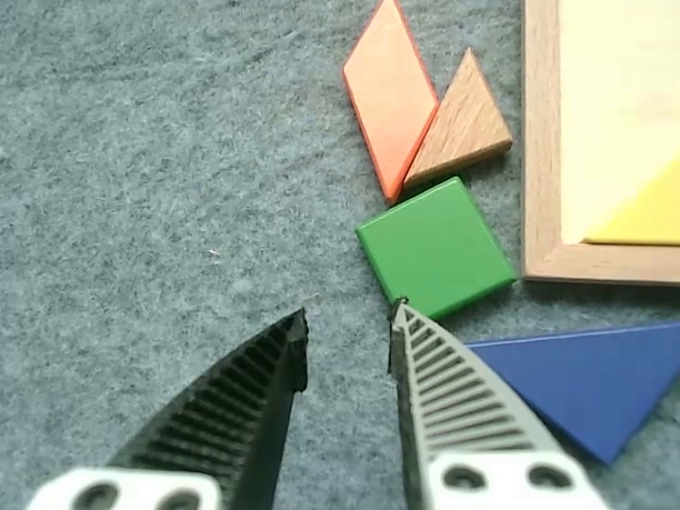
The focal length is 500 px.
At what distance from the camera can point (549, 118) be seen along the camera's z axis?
153 mm

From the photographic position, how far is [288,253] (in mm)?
166

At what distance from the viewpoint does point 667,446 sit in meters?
0.132

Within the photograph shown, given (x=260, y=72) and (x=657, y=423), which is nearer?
(x=657, y=423)

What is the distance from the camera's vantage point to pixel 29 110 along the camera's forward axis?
0.662 feet

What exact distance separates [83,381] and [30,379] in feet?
0.071

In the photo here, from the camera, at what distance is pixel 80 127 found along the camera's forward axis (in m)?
0.195

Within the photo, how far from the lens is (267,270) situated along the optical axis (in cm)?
16.6

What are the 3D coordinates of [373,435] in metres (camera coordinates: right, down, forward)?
(0.010, 0.053, 0.148)

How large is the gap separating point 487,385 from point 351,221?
3.26 inches

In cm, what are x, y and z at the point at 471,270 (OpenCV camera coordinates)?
(3.7, 0.4, 14.4)

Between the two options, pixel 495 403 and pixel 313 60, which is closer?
pixel 495 403

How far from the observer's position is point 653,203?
13.7 centimetres

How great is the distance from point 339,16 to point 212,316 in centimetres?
11.5

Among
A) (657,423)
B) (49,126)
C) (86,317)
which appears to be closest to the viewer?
(657,423)

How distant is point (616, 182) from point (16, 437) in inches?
8.30

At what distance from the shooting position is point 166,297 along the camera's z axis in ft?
0.564

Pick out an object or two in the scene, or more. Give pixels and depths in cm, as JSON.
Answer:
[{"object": "green square", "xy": [435, 248], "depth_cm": 14.7}]
